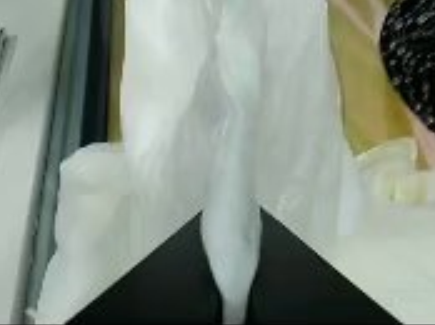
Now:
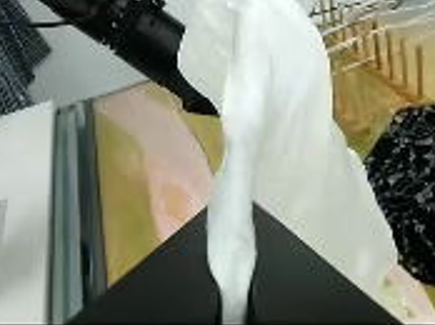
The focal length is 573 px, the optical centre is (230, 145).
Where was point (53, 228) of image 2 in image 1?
[61, 64]
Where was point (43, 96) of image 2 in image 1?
out of view
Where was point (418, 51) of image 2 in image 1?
out of view
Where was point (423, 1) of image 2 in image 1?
out of view
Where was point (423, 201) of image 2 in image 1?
out of view
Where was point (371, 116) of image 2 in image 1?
out of view
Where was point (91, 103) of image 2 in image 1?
out of view
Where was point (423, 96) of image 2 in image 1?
out of view
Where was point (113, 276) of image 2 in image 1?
[113, 112]
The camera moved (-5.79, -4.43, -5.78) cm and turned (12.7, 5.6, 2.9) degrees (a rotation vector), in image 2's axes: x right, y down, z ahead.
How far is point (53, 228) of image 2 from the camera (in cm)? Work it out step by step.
In image 1: (61, 64)
Lens distortion: small
With the camera's turn undone = (61, 64) rotated by (-12.7, -5.6, -2.9) degrees = (-2, 201)
Shift in x = -2 - 53 = -55 px
Pixels from centre = -2 - 230 = -232 px
Depth = (focal length * move right - pixels from centre * move ahead) / shift = (573 * (-5.79) - (-232) * (-5.78)) / (-55) = (-3317.67 - 1340.96) / (-55) = -4658.63 / (-55) = 84.7 cm
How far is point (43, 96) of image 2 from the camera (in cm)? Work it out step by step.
In image 1: out of view, so can't triangulate
Estimated depth ≈ 128.4 cm
